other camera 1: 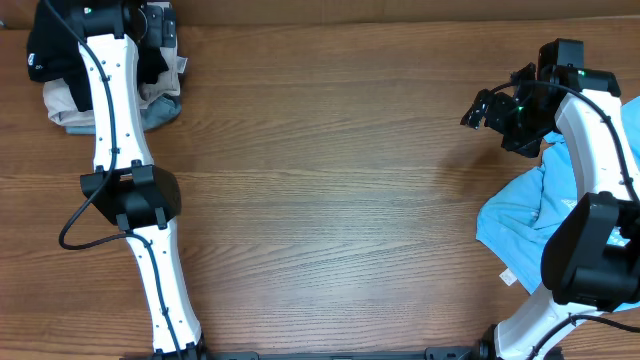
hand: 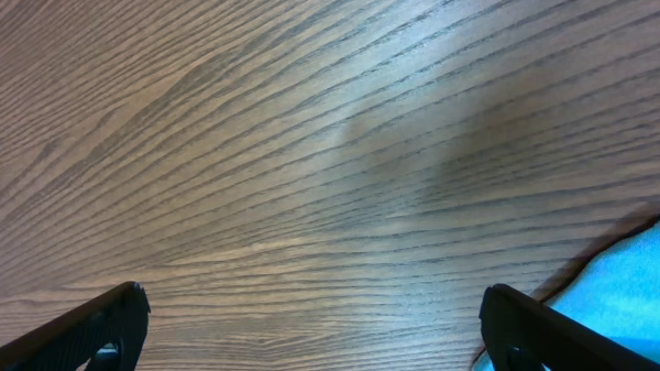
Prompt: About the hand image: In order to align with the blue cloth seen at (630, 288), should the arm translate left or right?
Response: Right.

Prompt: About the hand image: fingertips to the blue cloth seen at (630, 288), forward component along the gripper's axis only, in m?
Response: 0.057m.

